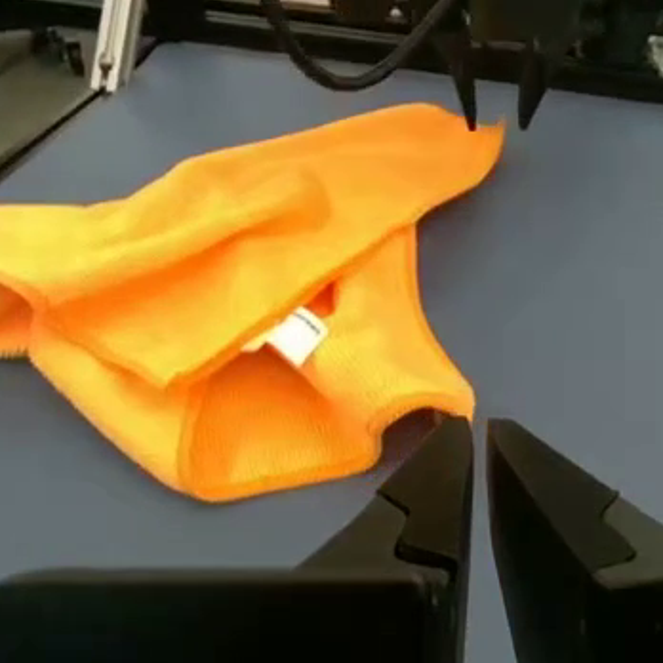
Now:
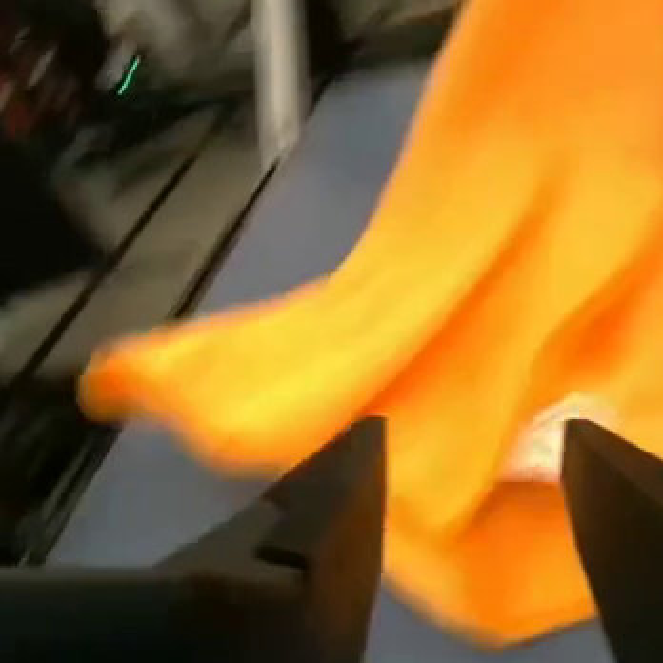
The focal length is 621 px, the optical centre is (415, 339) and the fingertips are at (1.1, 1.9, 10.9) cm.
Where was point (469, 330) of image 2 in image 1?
[223, 259]
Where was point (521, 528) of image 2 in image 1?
[240, 409]
